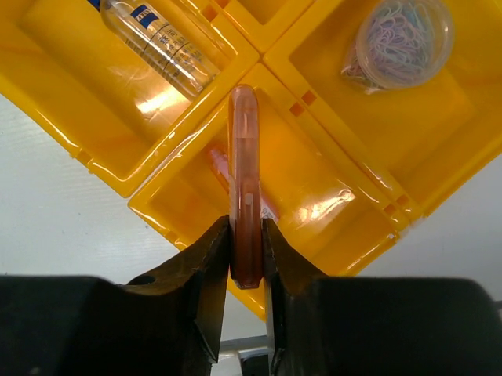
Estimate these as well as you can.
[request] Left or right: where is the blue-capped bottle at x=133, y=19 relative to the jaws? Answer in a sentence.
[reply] Compared with the jaws, the blue-capped bottle is off to the left.
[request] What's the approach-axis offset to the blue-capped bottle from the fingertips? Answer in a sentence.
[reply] The remaining forward travel before the fingers are even with the blue-capped bottle is 13.3 centimetres.
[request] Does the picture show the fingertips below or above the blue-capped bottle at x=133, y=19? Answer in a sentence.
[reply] The fingertips appear below the blue-capped bottle at x=133, y=19 in the picture.
